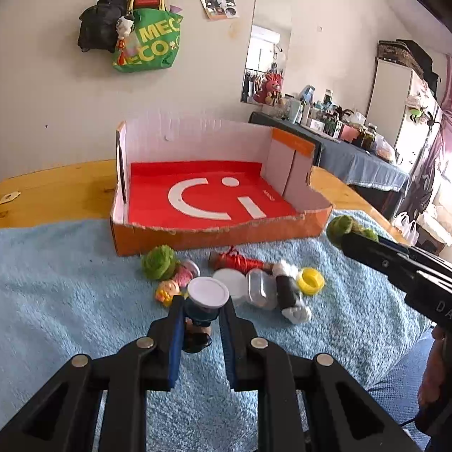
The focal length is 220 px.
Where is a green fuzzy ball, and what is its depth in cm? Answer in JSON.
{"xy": [160, 261], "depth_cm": 19.4}
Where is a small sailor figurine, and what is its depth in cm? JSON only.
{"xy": [205, 309], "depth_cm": 10.3}
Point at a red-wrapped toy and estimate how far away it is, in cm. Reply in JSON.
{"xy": [238, 263], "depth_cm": 21.8}
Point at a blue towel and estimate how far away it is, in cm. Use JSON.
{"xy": [59, 284], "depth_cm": 18.8}
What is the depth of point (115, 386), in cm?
5.5
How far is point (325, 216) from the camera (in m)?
0.256
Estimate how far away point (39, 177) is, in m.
0.385
